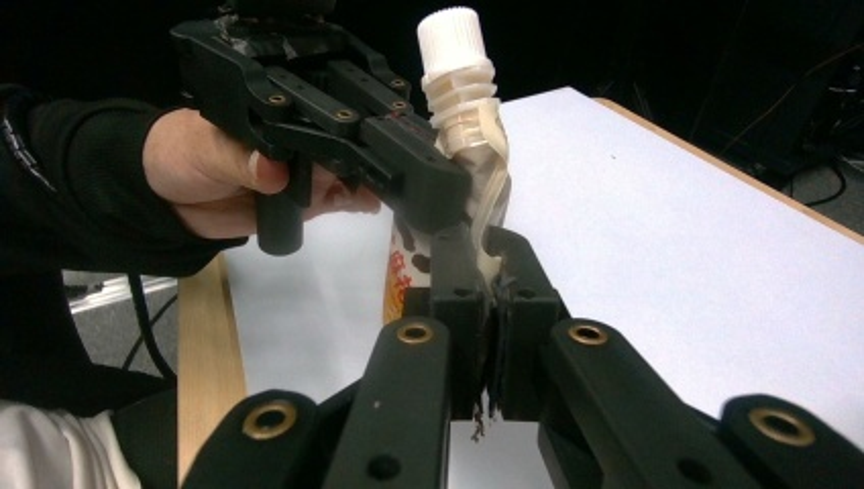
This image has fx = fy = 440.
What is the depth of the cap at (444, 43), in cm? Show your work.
Real size: about 1.7 cm
Edges: (421, 49), (482, 35)
Size in the image = sqrt((482 - 421)^2 + (49 - 35)^2) = 63 px
Distance = focal length * real size / size in the image = 440 * 1.7 / 63 = 11.9 cm
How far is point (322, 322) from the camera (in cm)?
34.0
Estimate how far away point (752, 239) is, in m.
0.387
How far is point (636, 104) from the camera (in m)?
1.472
